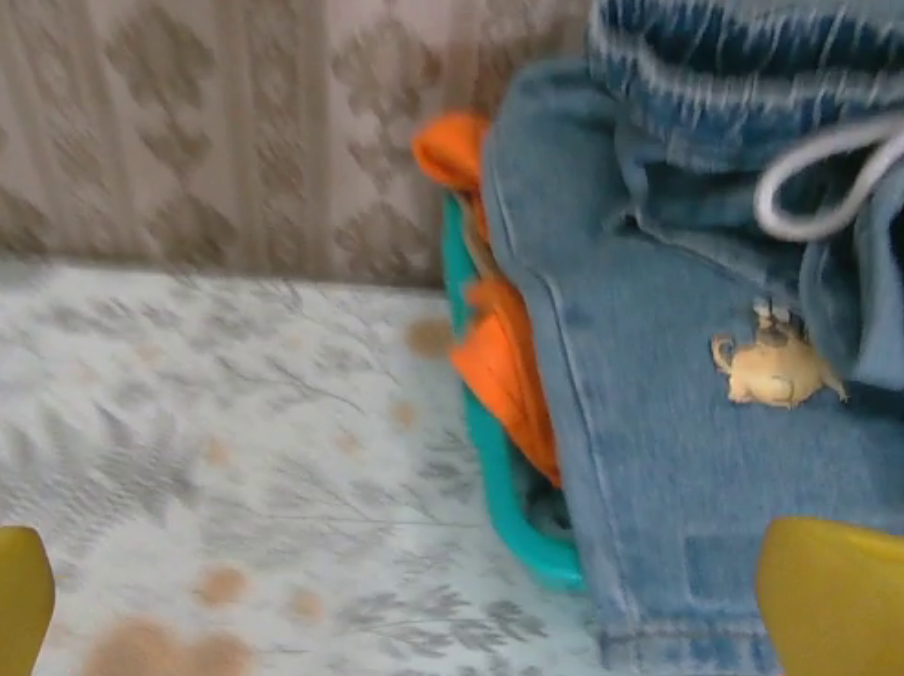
Would pushing the white drawstring near <794, 226> toward the gripper mean moving it rightward in the camera's view?
A) yes
B) no
-> B
Would the test x > width / 2 evaluate to true for the white drawstring near <794, 226>?
A) no
B) yes
-> B
From the wrist camera's view, if the gripper slides left, is it moving away from or toward the small yellowish tag near <776, 369>?
A) away from
B) toward
-> A
If you pan a magnifier upward starting at the photo's bottom edge, which of the white drawstring near <794, 226> or the small yellowish tag near <776, 369> does it pass over first?
A) the small yellowish tag
B) the white drawstring
-> A
